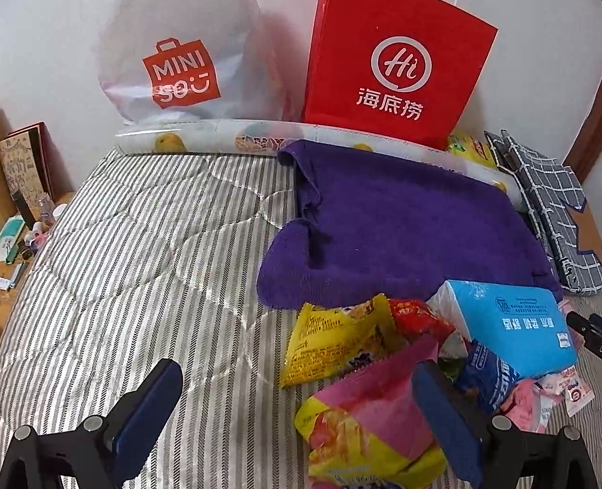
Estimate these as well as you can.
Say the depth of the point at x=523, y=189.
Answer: approximately 385 millimeters
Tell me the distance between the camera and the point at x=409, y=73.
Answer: approximately 326 millimeters
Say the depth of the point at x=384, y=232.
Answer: approximately 300 millimeters
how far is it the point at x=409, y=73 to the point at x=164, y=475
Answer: approximately 490 millimeters
